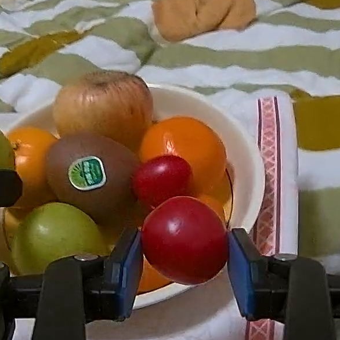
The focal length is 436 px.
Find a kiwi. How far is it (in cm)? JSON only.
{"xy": [92, 174], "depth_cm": 24.8}
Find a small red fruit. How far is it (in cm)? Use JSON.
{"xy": [185, 238], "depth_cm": 13.5}
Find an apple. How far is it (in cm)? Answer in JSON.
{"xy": [102, 108], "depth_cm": 28.8}
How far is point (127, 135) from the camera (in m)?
0.296
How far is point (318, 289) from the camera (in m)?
0.083
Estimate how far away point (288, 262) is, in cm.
10.1
